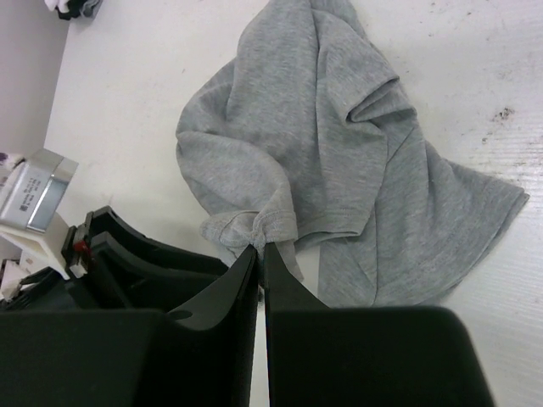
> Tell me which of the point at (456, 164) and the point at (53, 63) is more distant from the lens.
point at (53, 63)
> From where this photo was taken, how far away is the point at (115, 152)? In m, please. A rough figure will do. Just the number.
0.47
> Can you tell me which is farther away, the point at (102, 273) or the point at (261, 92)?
point at (261, 92)
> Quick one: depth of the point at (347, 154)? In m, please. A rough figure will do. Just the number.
0.23
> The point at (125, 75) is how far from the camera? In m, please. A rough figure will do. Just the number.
0.48
